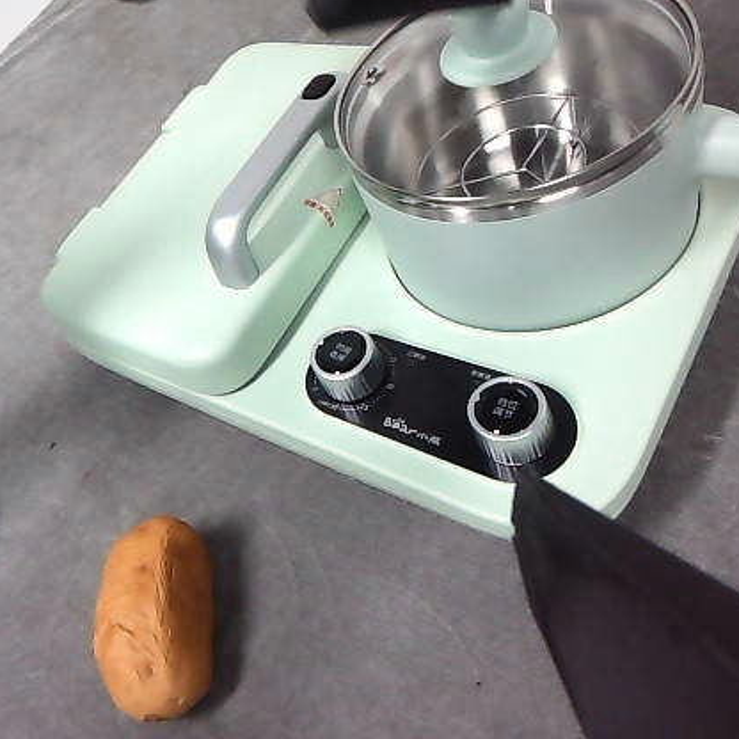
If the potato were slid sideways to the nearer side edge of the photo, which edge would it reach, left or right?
left
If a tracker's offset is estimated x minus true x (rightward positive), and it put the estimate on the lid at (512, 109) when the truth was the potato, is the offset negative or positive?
positive
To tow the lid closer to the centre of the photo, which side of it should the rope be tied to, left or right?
left
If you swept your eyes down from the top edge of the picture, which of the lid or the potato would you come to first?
the lid
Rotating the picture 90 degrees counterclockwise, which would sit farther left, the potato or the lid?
the lid
